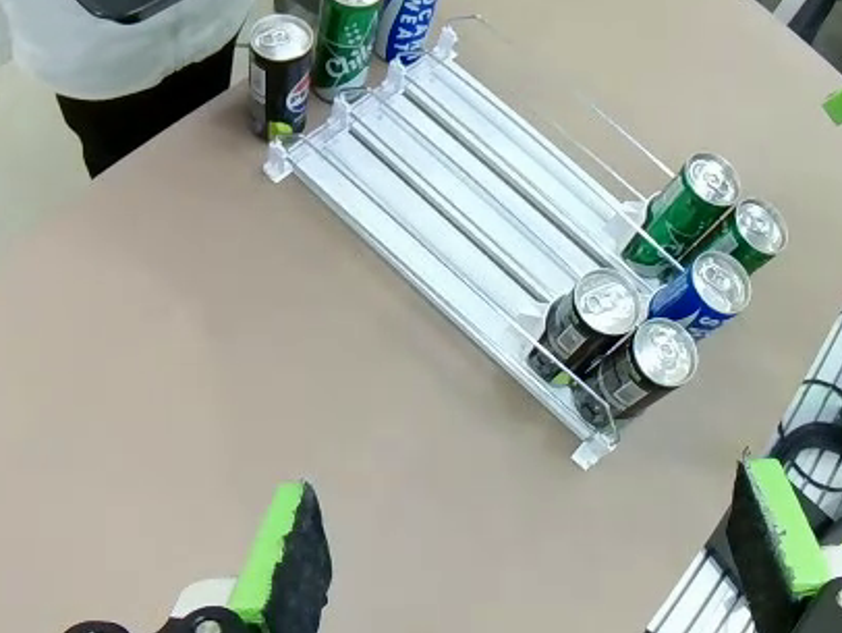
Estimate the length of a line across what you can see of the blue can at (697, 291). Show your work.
True size ≈ 5.1 cm
Edge pixels: (680, 271), (725, 323)
Apparent size = √((725 - 680)² + (323 - 271)²) = 69 px
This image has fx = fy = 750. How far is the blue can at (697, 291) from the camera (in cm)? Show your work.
Distance = focal length · true size / apparent size = 750 · 5.1 / 69 = 55.4 cm
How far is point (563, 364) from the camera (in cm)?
56.6
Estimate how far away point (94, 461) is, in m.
0.503
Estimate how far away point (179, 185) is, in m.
0.617
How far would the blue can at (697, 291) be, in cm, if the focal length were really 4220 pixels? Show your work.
Distance = focal length · true size / apparent size = 4220 · 5.1 / 69 = 311.9 cm
